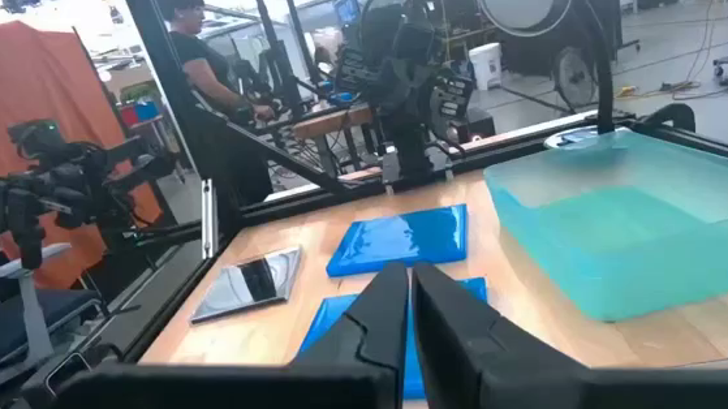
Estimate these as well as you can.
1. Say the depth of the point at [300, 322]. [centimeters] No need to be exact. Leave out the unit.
45
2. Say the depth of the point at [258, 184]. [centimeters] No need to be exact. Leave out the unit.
86
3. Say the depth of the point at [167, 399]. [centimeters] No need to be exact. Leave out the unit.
4
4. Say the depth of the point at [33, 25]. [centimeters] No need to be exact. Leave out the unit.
258
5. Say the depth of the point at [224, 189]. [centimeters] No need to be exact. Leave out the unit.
78
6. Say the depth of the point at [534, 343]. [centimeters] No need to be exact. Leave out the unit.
6
